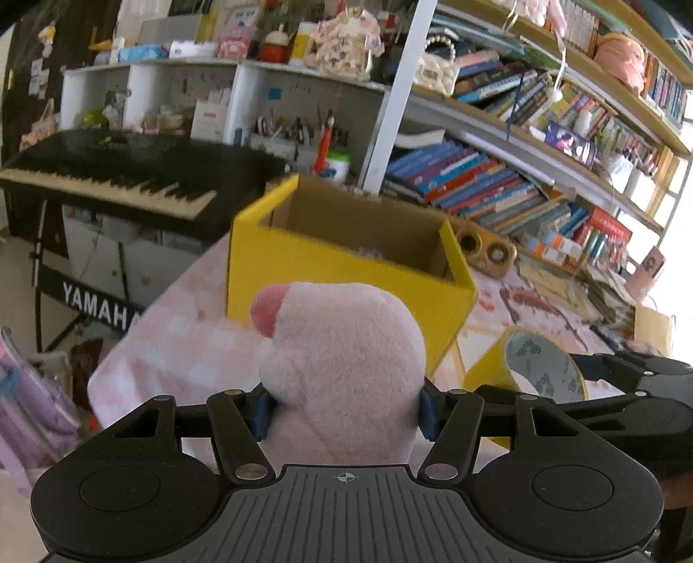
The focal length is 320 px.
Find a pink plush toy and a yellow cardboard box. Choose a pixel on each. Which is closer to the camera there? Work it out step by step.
Pink plush toy: pixel (342, 372), depth ≈ 10.8 cm
Yellow cardboard box: pixel (376, 241), depth ≈ 48.2 cm
Depths: 10.8 < 48.2
Closer to the camera: pink plush toy
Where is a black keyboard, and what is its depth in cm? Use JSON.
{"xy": [169, 182], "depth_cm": 56.6}
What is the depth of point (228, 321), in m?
0.330
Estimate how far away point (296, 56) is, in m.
0.606
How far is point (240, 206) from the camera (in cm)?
55.0
